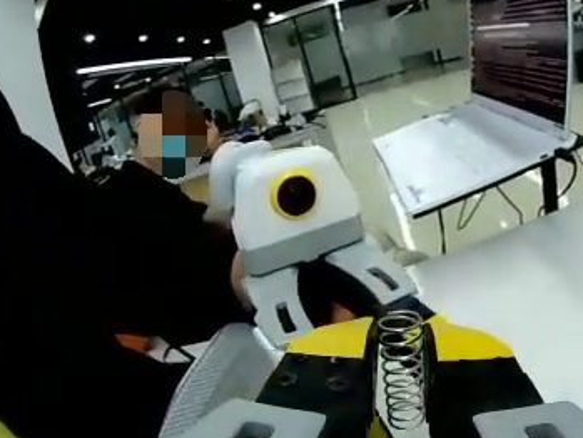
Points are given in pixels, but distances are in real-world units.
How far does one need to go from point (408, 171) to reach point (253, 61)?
5.43 meters

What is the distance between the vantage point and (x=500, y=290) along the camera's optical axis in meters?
0.41

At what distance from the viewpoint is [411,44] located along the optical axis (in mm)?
4793

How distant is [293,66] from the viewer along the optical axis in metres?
5.42

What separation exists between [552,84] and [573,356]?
36.1 cm

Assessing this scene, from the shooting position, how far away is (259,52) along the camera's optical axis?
17.190 ft

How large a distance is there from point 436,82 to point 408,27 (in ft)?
3.46

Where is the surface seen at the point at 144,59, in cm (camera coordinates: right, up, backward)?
(-268.3, 251.6, -527.7)

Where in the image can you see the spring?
(400,368)

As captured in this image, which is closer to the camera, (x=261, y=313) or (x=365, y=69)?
(x=261, y=313)

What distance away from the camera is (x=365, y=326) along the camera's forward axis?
11.1cm

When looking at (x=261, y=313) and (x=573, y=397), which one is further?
(x=573, y=397)

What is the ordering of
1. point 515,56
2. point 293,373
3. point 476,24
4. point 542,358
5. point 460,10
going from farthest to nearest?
1. point 460,10
2. point 476,24
3. point 515,56
4. point 542,358
5. point 293,373

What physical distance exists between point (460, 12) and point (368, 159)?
320.7cm

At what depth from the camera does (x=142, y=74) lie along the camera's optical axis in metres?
5.45

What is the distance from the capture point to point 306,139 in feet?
6.65

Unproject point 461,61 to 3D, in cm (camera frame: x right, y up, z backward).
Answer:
(253.4, 242.8, -457.5)

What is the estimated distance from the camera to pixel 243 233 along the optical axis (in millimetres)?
197
